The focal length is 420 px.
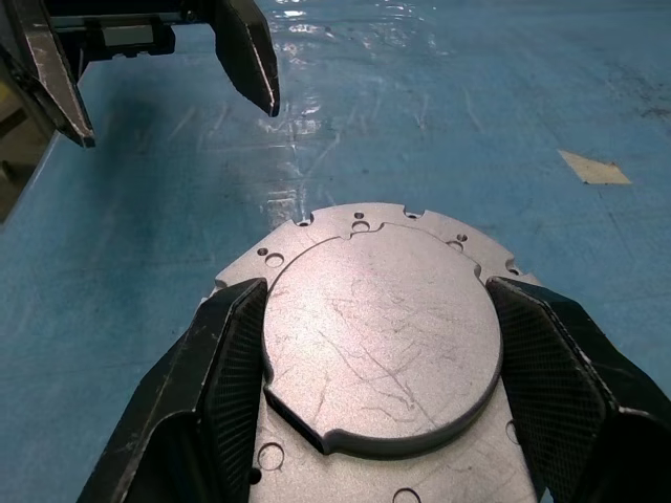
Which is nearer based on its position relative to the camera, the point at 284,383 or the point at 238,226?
the point at 284,383

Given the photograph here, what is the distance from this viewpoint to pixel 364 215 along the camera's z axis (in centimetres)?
12.0

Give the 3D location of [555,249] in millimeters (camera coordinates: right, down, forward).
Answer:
(95, -1, 173)

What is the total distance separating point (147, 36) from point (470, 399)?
7.11 inches

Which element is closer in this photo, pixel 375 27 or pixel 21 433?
pixel 21 433

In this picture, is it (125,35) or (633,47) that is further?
(633,47)

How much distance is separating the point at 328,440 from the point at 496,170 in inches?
6.89

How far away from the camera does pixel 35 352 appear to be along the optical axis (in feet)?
0.458

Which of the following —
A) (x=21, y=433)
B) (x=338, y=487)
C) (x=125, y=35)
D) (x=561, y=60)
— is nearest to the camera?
(x=338, y=487)

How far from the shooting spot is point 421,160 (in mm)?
211

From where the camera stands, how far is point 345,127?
229 mm

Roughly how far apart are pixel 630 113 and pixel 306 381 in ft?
0.903

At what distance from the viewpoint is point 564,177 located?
8.08 inches

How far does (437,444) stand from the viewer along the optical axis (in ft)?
0.252

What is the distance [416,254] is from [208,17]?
0.135m

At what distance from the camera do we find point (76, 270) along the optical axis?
162 mm

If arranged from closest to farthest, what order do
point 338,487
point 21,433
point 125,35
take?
point 338,487
point 21,433
point 125,35

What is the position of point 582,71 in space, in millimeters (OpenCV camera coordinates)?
(175, -125, 283)

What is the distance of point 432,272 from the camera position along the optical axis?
100 mm

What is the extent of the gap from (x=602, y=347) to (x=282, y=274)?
0.217 feet

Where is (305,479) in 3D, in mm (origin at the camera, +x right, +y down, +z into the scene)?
(-4, 41, 73)

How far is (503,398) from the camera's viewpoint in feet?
0.277

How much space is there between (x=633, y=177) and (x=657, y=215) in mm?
28
